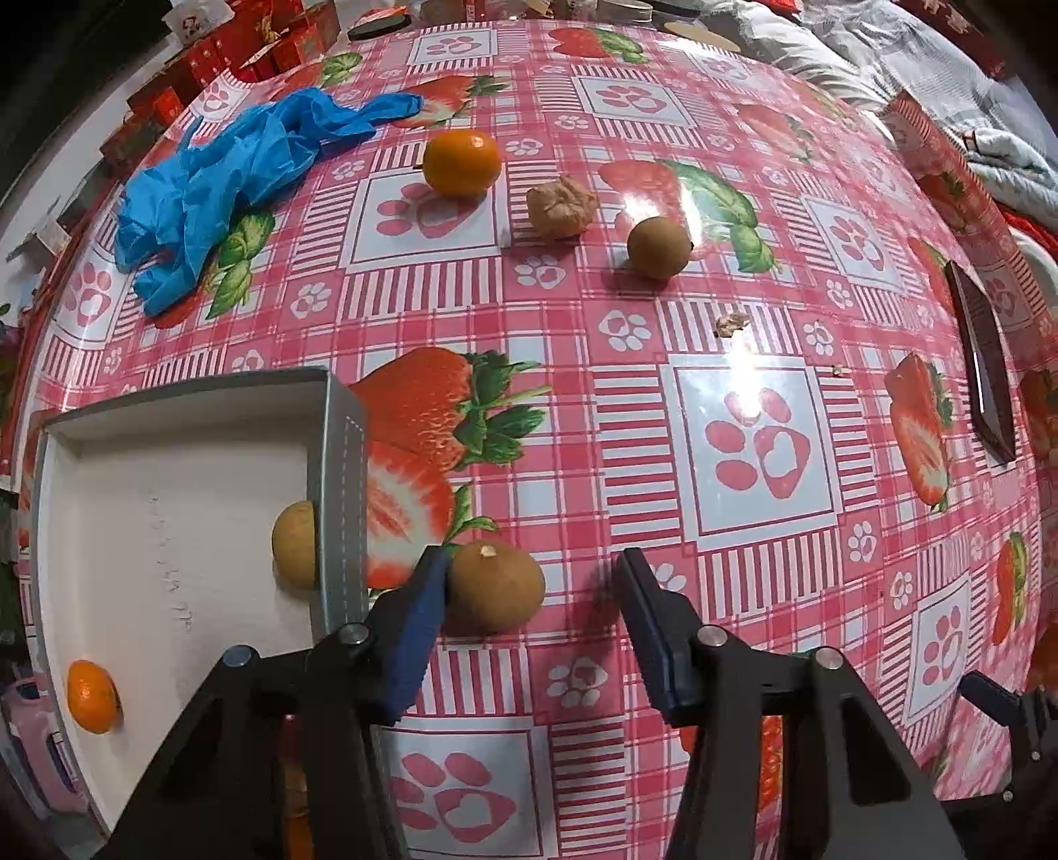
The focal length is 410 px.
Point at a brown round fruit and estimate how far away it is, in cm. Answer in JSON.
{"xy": [494, 580], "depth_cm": 10.4}
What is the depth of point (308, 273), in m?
0.150
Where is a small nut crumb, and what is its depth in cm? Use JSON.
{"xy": [729, 323], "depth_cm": 14.7}
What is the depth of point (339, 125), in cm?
16.9
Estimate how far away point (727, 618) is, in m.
0.122
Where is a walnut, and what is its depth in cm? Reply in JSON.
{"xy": [563, 207], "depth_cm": 13.4}
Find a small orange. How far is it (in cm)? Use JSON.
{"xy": [461, 159], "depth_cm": 13.7}
